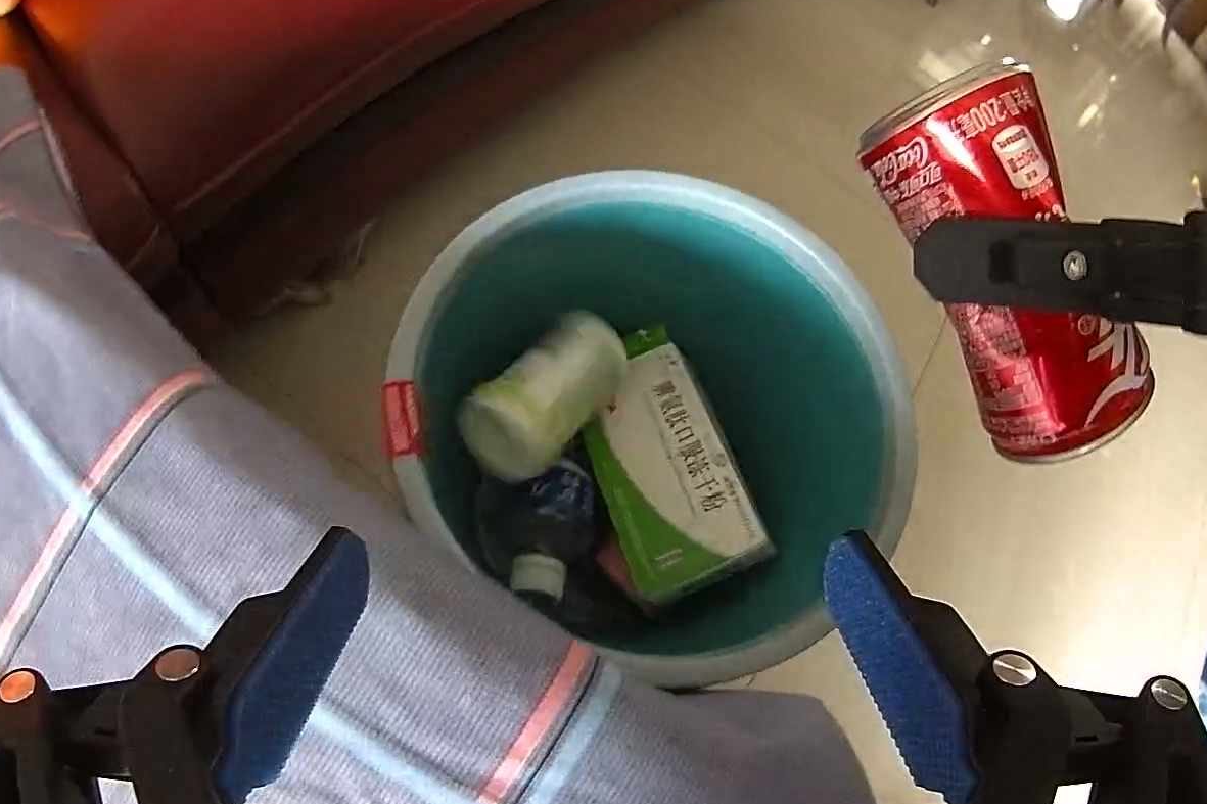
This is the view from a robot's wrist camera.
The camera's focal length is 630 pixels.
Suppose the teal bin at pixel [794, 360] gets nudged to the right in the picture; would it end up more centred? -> No.
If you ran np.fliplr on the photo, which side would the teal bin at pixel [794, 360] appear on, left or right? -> Left.
